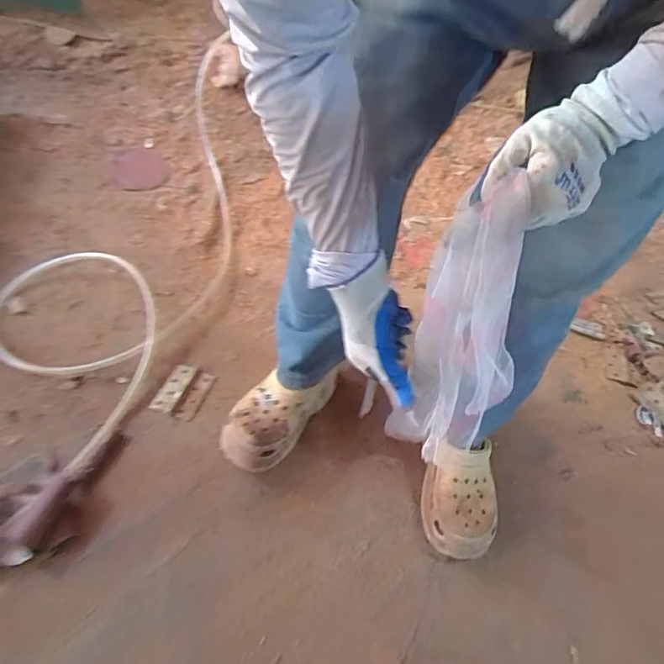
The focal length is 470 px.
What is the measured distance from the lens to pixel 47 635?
25.07 inches

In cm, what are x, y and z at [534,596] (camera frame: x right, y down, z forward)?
(31.0, 40.4, 72.1)

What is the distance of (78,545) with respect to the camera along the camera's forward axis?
70.2 centimetres

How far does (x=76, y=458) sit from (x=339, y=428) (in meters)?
0.44

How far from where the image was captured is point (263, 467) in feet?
2.53

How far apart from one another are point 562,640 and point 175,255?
1.01 m

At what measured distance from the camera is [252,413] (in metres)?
0.79

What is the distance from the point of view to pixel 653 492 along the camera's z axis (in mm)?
860

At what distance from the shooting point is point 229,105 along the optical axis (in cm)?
144.3

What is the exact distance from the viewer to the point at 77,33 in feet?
4.95

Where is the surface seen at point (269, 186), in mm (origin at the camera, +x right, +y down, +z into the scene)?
(-163, -379, 1225)

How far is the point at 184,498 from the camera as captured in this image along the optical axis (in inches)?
30.08

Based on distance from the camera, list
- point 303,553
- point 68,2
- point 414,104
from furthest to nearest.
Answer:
point 68,2, point 303,553, point 414,104

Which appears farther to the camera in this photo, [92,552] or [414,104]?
[92,552]

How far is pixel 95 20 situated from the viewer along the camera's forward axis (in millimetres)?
1548

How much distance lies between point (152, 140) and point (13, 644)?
3.789 feet

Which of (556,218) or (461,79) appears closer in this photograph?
(556,218)

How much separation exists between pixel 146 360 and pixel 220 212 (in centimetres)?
45.4

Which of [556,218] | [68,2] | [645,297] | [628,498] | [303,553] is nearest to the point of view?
[556,218]

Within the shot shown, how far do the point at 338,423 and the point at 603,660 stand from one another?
0.52m

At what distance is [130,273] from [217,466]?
0.50 meters

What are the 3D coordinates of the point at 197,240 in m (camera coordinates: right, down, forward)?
(-0.314, -0.213, 1.104)

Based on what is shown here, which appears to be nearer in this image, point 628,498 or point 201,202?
point 628,498
